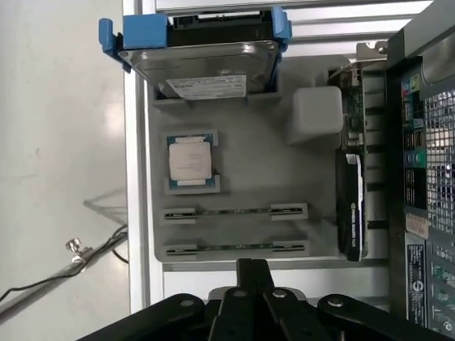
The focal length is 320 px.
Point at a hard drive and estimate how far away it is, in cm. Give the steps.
Pixel: (194, 57)
Endpoints: (117, 60), (282, 51)
Size in the image = √((282 − 117)² + (60 − 51)²) = 165 px
True size ≈ 10.9 cm
Distance from the camera = focal length × true size ÷ size in the image = 320 × 10.9 ÷ 165 = 21.1 cm
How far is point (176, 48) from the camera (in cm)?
19.2
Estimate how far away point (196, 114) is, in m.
0.340
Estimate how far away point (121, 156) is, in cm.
122.9
